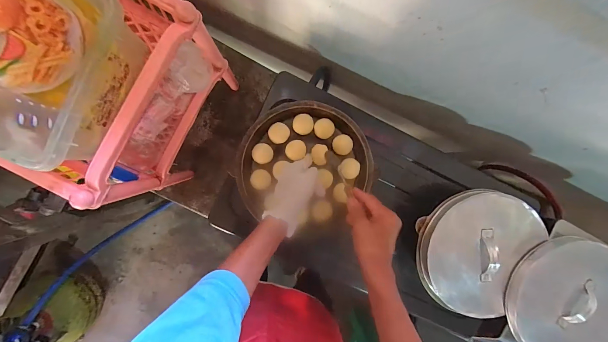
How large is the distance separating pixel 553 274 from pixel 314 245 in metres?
0.78

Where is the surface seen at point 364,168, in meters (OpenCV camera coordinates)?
(0.122, -0.005, 0.565)

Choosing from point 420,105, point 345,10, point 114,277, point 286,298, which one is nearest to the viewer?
point 345,10

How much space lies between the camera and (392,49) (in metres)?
0.57

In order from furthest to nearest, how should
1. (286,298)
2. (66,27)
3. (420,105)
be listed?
(420,105) > (286,298) > (66,27)

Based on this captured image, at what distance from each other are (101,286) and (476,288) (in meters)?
1.25

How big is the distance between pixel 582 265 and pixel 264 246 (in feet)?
2.04

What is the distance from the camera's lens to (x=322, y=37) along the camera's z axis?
2.059 ft

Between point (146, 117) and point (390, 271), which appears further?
point (146, 117)

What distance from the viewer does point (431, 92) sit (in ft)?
2.17

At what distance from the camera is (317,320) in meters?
0.67

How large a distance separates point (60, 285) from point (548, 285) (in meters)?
1.35

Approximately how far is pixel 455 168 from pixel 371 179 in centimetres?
34.3

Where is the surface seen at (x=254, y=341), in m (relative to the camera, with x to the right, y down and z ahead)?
(-0.093, 0.320, 0.520)

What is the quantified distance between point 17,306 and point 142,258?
15.69 inches

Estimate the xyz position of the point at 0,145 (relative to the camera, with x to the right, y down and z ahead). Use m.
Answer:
(-0.288, -0.024, 0.264)

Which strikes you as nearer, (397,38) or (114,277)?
(397,38)

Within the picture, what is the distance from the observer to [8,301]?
3.102 feet

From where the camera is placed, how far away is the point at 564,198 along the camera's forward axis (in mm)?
887

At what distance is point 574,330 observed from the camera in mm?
549

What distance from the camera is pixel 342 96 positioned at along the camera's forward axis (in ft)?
3.23

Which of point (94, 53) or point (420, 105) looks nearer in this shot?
point (94, 53)

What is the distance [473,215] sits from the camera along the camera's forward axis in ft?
1.81
